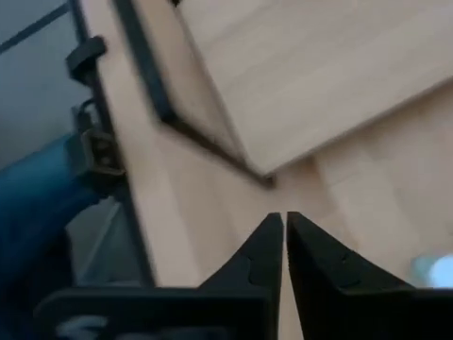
[INFO] the blurred pale cap at (449, 269) separation from fingertips (centimetres): 13.3
